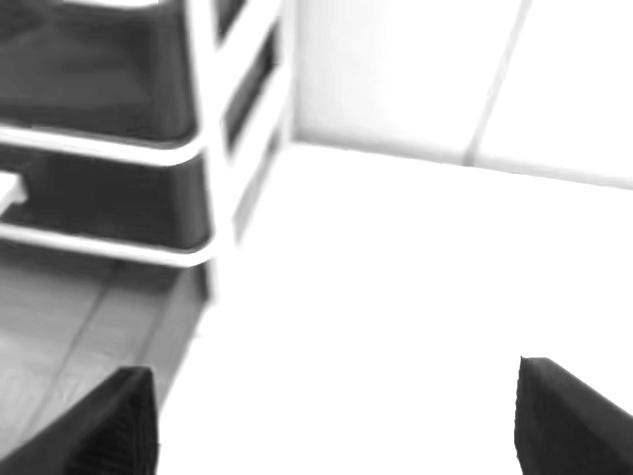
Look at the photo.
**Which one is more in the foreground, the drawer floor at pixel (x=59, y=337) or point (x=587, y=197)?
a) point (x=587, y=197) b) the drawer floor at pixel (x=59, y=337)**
b) the drawer floor at pixel (x=59, y=337)

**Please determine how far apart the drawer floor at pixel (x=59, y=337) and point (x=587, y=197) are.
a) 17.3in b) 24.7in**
a) 17.3in

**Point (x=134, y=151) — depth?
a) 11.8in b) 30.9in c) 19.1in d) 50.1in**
a) 11.8in

